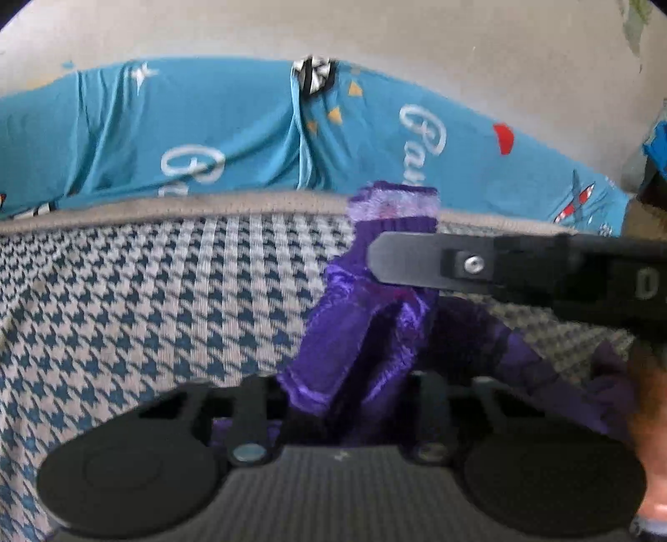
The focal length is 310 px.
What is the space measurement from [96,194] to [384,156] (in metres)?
0.36

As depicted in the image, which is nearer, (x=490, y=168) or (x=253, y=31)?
(x=253, y=31)

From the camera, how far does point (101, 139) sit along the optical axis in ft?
0.79

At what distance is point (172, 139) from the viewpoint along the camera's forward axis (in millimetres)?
282

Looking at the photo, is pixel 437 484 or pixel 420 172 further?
pixel 420 172

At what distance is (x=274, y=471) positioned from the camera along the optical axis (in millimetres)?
53

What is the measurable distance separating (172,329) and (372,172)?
299mm

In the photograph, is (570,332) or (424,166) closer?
(570,332)

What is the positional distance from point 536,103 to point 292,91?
0.56 m

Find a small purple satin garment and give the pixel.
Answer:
(359, 334)

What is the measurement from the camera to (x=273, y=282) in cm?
26.0

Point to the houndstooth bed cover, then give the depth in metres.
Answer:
[146,300], 0.213 metres

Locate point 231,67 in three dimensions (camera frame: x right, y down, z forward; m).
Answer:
(-0.125, -0.248, 0.272)

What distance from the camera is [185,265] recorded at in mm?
250

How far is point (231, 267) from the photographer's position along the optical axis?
0.26m

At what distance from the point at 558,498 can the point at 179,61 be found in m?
0.43

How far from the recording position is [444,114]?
380 mm

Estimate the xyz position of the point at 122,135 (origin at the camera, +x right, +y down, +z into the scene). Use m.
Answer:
(-0.245, -0.169, 0.253)

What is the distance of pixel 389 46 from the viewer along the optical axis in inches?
14.60

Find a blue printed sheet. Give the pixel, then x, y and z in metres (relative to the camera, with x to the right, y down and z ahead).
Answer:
[209, 134], at (-0.148, -0.170, 0.295)
